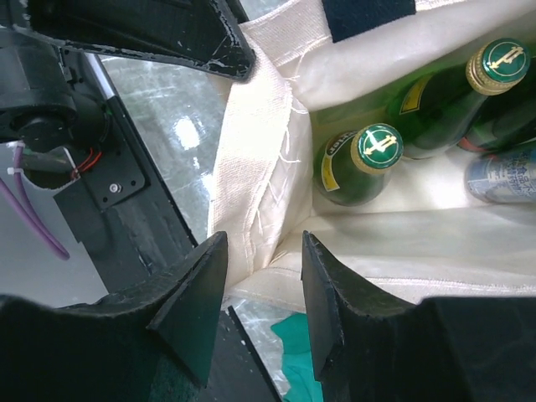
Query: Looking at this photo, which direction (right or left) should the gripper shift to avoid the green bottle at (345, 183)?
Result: left
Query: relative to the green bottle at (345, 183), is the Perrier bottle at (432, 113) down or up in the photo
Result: up
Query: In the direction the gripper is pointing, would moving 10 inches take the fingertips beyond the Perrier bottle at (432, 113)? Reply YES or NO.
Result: YES
